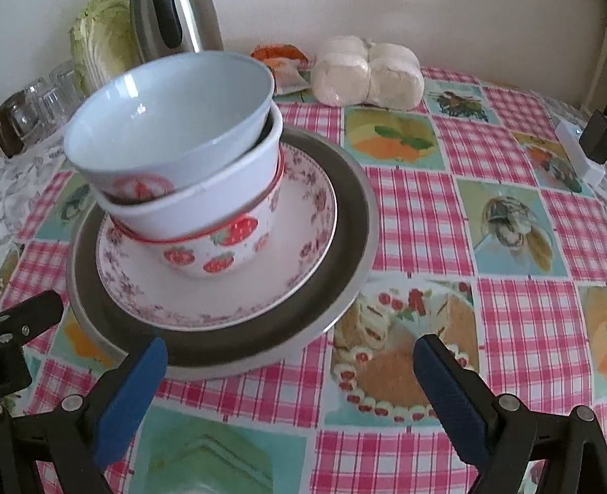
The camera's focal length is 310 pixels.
(1) quick check: the surface at (x=103, y=18) or the surface at (x=150, y=225) closer to cam?
Solution: the surface at (x=150, y=225)
(2) Which is nearest the camera out of the surface at (x=531, y=384) and the surface at (x=353, y=100)?
Solution: the surface at (x=531, y=384)
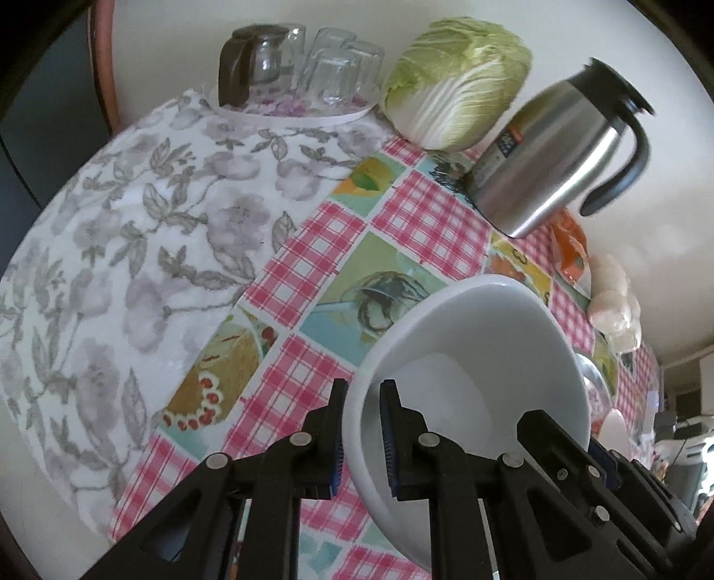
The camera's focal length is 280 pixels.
(3) quick check: the surface at (x=217, y=286) or the surface at (x=564, y=358) closer to cam?
Solution: the surface at (x=564, y=358)
(4) Which is nearest the camera out of the surface at (x=197, y=190) and the surface at (x=438, y=195)?
Solution: the surface at (x=197, y=190)
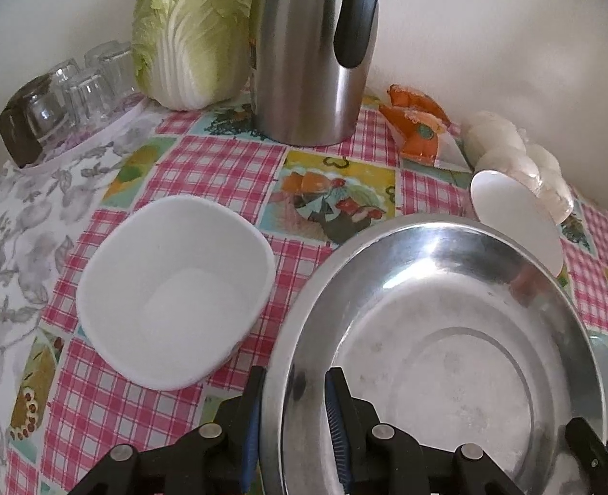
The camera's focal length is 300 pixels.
(5) quick check: the surface at (x=281, y=105) or the surface at (x=90, y=307) closer to cam?
Solution: the surface at (x=90, y=307)
(6) Which is nearest the camera out of the surface at (x=300, y=481) and the surface at (x=71, y=151)?
Solution: the surface at (x=300, y=481)
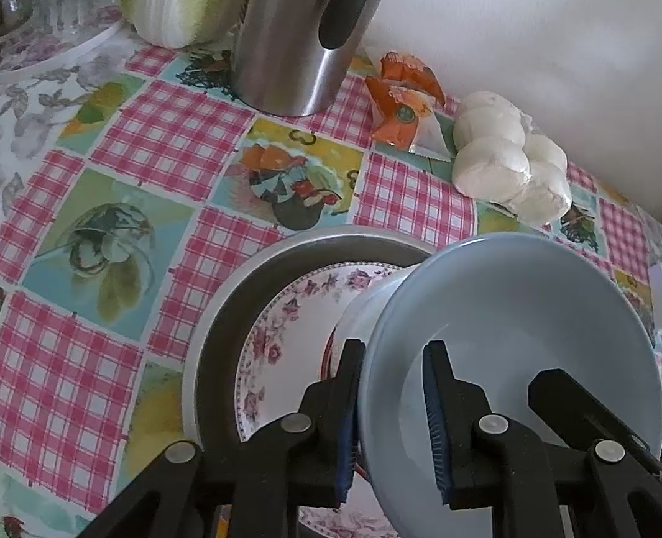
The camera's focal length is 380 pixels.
(7) quick check: the surface at (x=389, y=127) or the surface at (x=449, y=128) closer to cam?
Solution: the surface at (x=389, y=127)
(8) Which is nearest the camera out of the surface at (x=182, y=504) and the surface at (x=224, y=321)?
Solution: the surface at (x=182, y=504)
